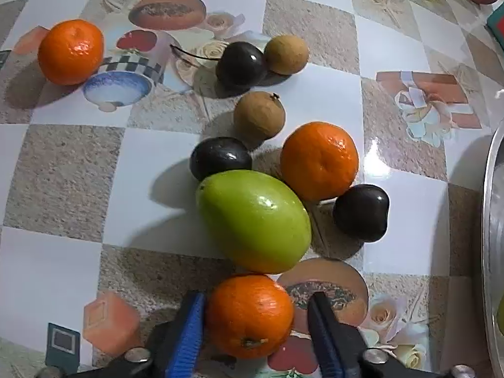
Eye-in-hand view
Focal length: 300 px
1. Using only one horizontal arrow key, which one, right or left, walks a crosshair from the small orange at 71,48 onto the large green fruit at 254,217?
right
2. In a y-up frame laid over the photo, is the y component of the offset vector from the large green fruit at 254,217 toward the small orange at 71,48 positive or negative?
positive
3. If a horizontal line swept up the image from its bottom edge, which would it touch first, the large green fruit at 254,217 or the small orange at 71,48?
the large green fruit
